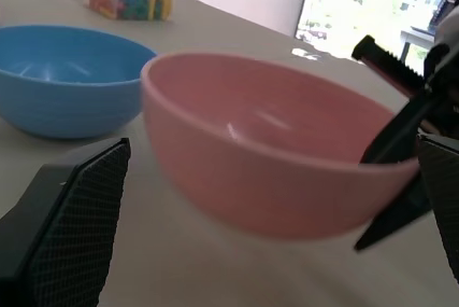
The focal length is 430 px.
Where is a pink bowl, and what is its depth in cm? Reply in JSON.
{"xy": [296, 166], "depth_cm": 14.2}
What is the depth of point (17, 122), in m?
0.278
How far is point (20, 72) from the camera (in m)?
0.332
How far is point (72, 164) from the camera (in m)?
0.079
